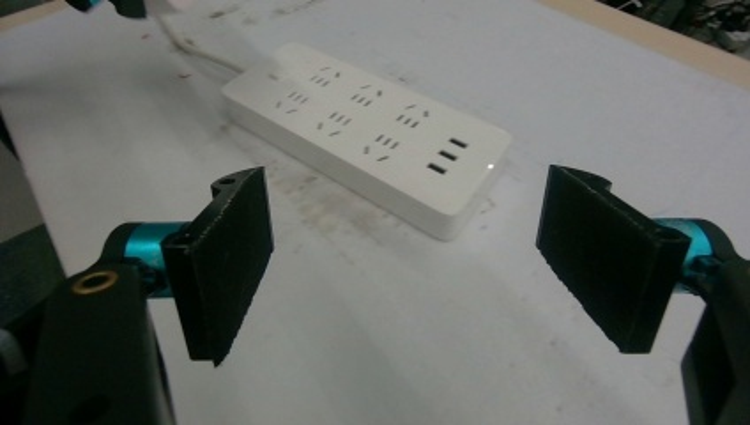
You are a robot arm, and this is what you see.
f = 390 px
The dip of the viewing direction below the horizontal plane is 54 degrees.
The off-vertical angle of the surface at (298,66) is 90 degrees.
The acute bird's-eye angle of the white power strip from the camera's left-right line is 36 degrees.
